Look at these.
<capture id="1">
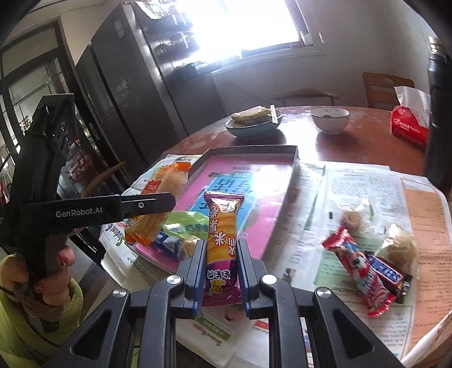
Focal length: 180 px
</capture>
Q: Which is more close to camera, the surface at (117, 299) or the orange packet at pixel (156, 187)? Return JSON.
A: {"answer": "surface at (117, 299)"}
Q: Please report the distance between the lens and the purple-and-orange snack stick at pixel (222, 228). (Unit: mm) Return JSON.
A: {"answer_mm": 120}
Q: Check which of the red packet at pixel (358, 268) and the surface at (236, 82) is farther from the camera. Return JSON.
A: {"answer": "surface at (236, 82)"}
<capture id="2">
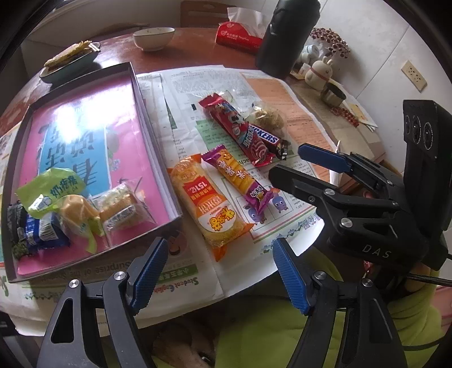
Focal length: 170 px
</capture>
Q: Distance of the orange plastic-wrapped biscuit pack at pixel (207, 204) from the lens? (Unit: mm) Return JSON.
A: {"answer_mm": 158}
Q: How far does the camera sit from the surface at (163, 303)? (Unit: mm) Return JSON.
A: {"answer_mm": 131}
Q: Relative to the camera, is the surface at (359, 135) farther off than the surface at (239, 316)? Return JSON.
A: {"answer": true}
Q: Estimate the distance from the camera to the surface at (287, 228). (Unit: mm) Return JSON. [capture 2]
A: {"answer_mm": 191}
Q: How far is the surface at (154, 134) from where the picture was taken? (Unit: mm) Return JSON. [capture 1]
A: {"answer_mm": 1114}
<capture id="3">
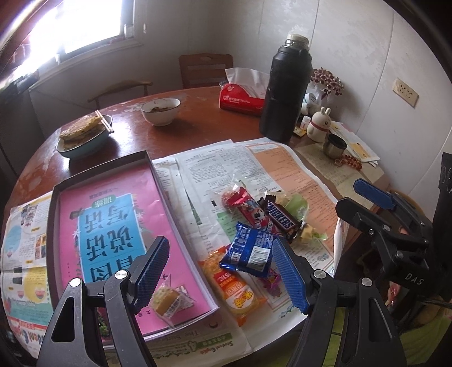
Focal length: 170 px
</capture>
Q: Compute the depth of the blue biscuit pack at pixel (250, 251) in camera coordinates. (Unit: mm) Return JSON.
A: {"answer_mm": 205}
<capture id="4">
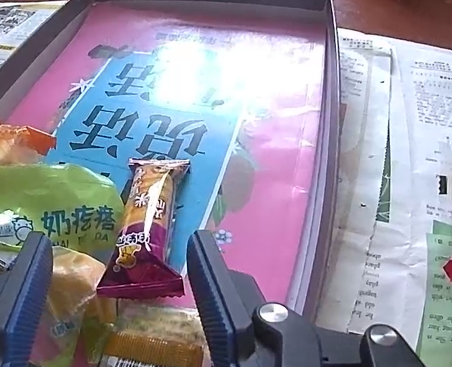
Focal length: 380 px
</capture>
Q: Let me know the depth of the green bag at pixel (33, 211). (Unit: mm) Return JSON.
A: {"answer_mm": 145}
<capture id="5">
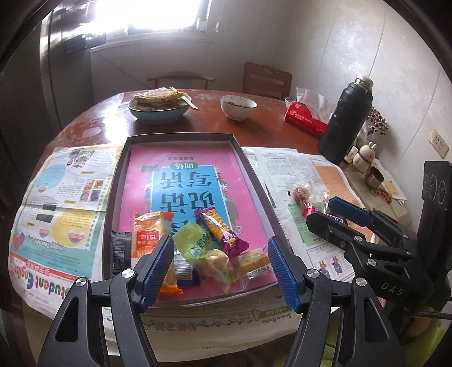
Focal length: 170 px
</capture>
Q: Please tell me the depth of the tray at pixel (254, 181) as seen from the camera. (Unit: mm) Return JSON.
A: {"answer_mm": 293}
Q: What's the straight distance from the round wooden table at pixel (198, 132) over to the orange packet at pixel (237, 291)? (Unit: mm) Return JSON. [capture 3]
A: {"answer_mm": 387}
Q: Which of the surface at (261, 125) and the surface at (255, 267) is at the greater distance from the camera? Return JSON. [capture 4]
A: {"answer": "surface at (261, 125)"}
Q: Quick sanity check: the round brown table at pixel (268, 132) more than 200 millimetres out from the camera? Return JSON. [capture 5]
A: {"answer": true}
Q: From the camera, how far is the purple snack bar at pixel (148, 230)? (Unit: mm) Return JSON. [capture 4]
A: {"answer_mm": 152}
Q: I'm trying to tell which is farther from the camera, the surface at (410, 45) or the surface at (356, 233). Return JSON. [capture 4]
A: {"answer": "surface at (410, 45)"}
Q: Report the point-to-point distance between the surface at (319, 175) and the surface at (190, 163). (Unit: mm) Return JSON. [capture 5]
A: {"answer_mm": 317}
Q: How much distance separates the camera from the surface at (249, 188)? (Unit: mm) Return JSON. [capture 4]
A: {"answer_mm": 200}
